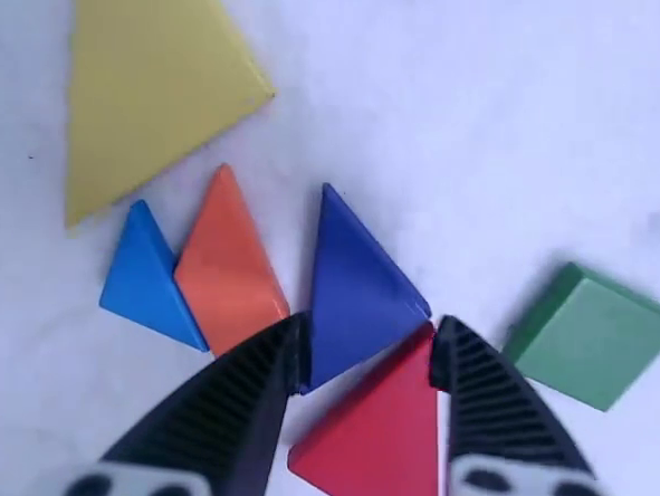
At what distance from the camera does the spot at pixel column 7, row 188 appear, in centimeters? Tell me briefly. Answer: The spot at pixel column 7, row 188 is at a depth of 13.5 cm.
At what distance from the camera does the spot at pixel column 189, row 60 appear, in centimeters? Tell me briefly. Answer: The spot at pixel column 189, row 60 is at a depth of 11.2 cm.
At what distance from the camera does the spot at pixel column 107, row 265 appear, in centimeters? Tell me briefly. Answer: The spot at pixel column 107, row 265 is at a depth of 14.2 cm.
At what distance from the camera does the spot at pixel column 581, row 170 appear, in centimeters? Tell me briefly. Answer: The spot at pixel column 581, row 170 is at a depth of 12.3 cm.
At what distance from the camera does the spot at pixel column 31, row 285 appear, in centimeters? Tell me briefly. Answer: The spot at pixel column 31, row 285 is at a depth of 14.7 cm.
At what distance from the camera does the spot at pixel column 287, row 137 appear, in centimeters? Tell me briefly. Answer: The spot at pixel column 287, row 137 is at a depth of 12.4 cm.
